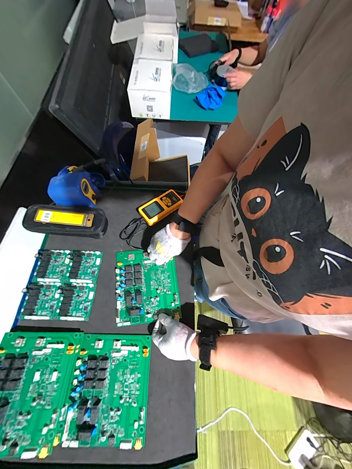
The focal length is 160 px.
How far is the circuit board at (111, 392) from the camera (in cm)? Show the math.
Opposite edges: (105, 334), (105, 446)
Real size ≈ 25.4 cm
Apparent size = 446 - 334 = 112 px
Depth = focal length × real size / apparent size = 160 × 25.4 / 112 = 36.3 cm
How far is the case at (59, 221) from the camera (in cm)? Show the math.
Opposite edges: (22, 218), (108, 223)
Real size ≈ 26.6 cm
Apparent size = √((108 - 22)² + (223 - 218)²) = 86 px
Depth = focal length × real size / apparent size = 160 × 26.6 / 86 = 49.5 cm
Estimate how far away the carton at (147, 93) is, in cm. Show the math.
Opposite edges: (149, 59), (149, 118)
Real size ≈ 30.3 cm
Apparent size = 118 - 59 = 59 px
Depth = focal length × real size / apparent size = 160 × 30.3 / 59 = 82.2 cm
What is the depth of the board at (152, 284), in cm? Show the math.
Opposite edges: (140, 250), (140, 324)
Real size ≈ 20.8 cm
Apparent size = 324 - 250 = 74 px
Depth = focal length × real size / apparent size = 160 × 20.8 / 74 = 45.0 cm
